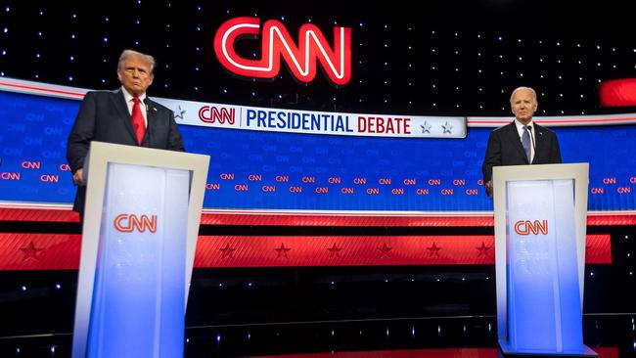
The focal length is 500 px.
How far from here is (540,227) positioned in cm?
247

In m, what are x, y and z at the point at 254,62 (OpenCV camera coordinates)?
(-0.67, -1.23, 5.28)

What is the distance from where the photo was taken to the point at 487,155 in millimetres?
2943

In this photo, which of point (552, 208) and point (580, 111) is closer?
point (552, 208)

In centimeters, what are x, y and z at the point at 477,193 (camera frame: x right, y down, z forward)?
(178, 16, 560)

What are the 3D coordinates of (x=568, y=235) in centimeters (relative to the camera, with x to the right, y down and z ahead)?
(122, 27, 244)

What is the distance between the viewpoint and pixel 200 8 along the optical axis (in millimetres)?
5246

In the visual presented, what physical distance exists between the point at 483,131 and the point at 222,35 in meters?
3.09

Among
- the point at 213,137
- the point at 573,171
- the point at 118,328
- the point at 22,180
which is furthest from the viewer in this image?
the point at 213,137

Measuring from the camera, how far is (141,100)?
2.23 m

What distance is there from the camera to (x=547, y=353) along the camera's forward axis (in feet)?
7.95

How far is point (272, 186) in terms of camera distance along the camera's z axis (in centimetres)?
518

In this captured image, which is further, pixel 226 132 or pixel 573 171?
pixel 226 132

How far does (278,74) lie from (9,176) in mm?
2733

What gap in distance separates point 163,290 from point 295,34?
4329mm

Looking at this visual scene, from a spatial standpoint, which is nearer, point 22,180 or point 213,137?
point 22,180

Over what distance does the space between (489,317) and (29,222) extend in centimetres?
437

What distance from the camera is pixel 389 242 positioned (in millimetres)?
5406

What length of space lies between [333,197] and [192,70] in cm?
196

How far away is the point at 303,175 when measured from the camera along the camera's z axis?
532cm

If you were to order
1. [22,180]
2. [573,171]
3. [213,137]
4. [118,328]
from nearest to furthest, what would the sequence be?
[118,328], [573,171], [22,180], [213,137]

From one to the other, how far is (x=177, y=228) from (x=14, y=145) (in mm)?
3109

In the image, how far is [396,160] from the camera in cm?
556
